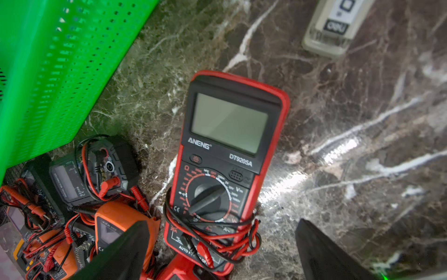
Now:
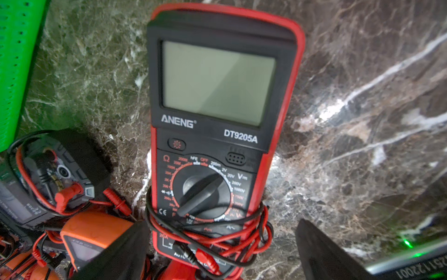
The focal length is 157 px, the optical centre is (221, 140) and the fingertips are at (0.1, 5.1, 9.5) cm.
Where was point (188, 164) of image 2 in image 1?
[201, 174]
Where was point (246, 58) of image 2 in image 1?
[249, 111]
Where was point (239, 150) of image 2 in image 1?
[239, 170]
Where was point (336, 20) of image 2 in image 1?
[315, 90]
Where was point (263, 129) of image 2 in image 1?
[257, 157]
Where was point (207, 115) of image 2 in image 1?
[219, 142]
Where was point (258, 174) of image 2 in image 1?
[251, 190]
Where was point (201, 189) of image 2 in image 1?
[208, 194]
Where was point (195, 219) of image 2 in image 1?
[200, 219]
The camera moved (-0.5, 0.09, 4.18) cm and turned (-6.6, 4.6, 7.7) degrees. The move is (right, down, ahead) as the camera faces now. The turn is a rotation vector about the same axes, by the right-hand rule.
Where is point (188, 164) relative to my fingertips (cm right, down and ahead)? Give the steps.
Match in image 1: (201, 174)
Lens distortion: small
With the camera's turn undone = (201, 174) rotated by (6.6, -4.6, -7.7) degrees = (192, 159)
Shift in y = 159 - 164 = -5 px, too small to triangulate
Estimated depth ≈ 10.4 cm
Right of the camera = (x - centre x) · depth / focal length = (188 - 221) · 10.4 / 157 = -2.2 cm
Down from the camera = (y - centre y) · depth / focal length = (164 - 140) · 10.4 / 157 = 1.6 cm
From the fingertips = (right, down, depth) - fingertips = (-2.2, 1.6, 10.4) - (0.1, 5.1, 9.5) = (-2.3, -3.5, 0.9) cm
If I closed now, would that point be between the fingertips? no
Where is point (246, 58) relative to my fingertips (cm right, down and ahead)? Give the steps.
Match in image 1: (249, 111)
Lens distortion: small
With the camera's turn undone = (249, 111) rotated by (6.6, -4.6, -7.7) degrees = (231, 89)
Shift in y = 89 - 58 = 31 px
Pixels from centre = 89 - 140 = -51 px
Depth = (focal length · move down - pixels from centre · move ahead) / shift = (157 · 0.09 - (-51) · 4.18) / 31 = (14.13 - (-213.18)) / 31 = 227.31 / 31 = 7.3 cm
Right of the camera ≈ 1.2 cm
Down from the camera ≈ -3.5 cm
From the fingertips = (right, down, depth) - fingertips = (1.2, -3.5, 7.3) - (0.1, 5.1, 9.5) = (1.1, -8.6, -2.2) cm
If I closed now, would that point be between the fingertips? no
